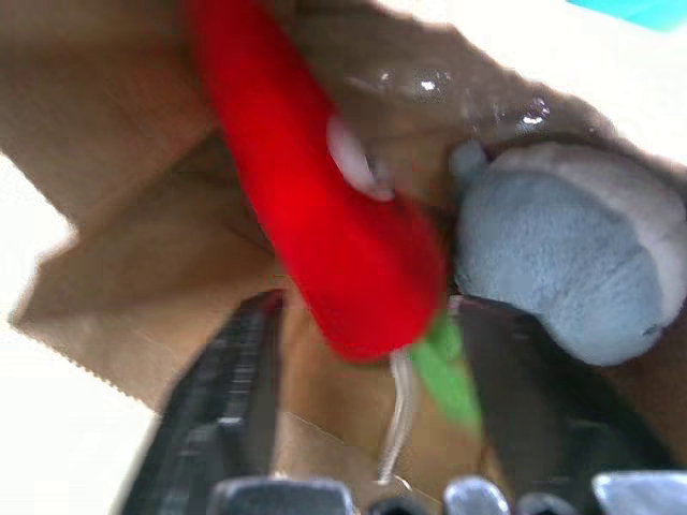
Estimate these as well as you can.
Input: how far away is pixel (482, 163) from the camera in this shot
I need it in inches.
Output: about 6.2in
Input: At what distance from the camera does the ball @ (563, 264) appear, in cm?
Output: about 12.5cm
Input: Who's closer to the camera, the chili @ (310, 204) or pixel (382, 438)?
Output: the chili @ (310, 204)
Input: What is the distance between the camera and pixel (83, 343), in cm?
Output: about 11.4cm
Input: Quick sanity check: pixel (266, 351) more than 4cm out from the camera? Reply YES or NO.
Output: YES
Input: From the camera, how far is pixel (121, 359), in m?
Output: about 0.115m
